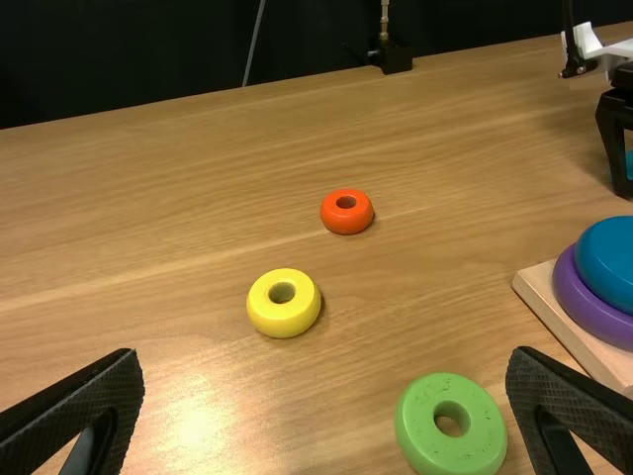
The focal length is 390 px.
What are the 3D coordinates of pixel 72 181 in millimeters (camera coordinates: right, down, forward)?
(-266, -58, 412)

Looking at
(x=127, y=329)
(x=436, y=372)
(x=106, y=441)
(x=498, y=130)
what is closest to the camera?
(x=106, y=441)

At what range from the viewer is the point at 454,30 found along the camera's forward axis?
2.325ft

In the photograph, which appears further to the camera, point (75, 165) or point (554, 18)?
point (554, 18)

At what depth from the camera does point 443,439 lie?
0.178 m

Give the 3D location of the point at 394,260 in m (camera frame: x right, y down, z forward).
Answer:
(0.056, 0.019, 0.292)

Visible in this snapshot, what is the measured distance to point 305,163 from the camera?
403 mm

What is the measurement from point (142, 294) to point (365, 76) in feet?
1.457

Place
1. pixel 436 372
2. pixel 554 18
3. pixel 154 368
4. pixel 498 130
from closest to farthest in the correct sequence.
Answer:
pixel 436 372 → pixel 154 368 → pixel 498 130 → pixel 554 18

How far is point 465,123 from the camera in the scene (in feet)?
1.452

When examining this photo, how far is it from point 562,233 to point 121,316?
0.336 metres

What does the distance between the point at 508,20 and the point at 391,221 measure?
0.623 m

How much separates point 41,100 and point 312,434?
2.247 feet

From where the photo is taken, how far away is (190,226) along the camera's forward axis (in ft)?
1.119

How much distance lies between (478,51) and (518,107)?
20.5 cm

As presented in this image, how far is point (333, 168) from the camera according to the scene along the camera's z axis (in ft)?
1.282

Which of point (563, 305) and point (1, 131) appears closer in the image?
point (563, 305)

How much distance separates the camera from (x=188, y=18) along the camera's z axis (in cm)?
59.5

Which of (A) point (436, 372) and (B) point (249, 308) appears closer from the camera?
(A) point (436, 372)

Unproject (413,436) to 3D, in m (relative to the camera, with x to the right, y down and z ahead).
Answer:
(0.044, 0.095, 0.181)

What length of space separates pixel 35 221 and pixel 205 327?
0.232 m

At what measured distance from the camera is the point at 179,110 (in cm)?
53.0

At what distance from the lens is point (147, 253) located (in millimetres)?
319
